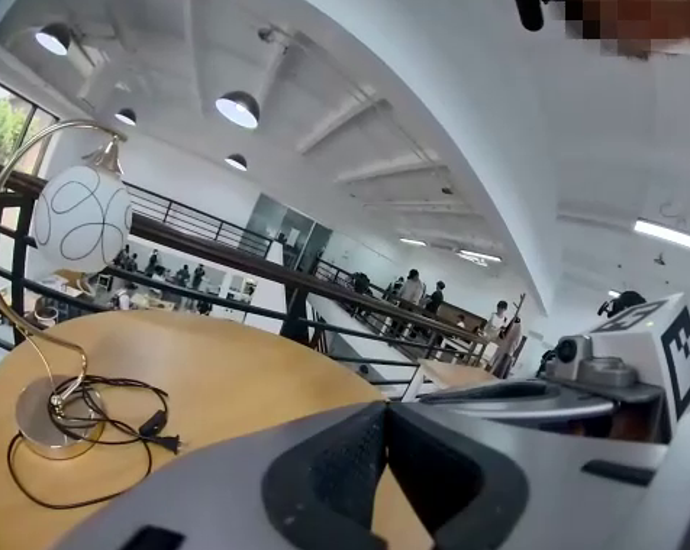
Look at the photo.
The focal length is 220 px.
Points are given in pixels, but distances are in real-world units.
<question>how far is it the spot at (352,322) to the spot at (348,174)</question>
<answer>Approximately 371 centimetres.</answer>
<question>Order the spot at (352,322) and the spot at (194,245) by distance to the camera: which is closest?</question>
<answer>The spot at (194,245).</answer>
<question>Work out whether the spot at (383,501) or the spot at (348,174) is the more distant one.</question>
<answer>The spot at (348,174).</answer>
<question>Which object has the greater depth, the spot at (212,371) or the spot at (326,133)?</question>
<answer>The spot at (326,133).</answer>
<question>Camera-to-spot at (454,443) range?</question>
<answer>Approximately 5 centimetres.</answer>
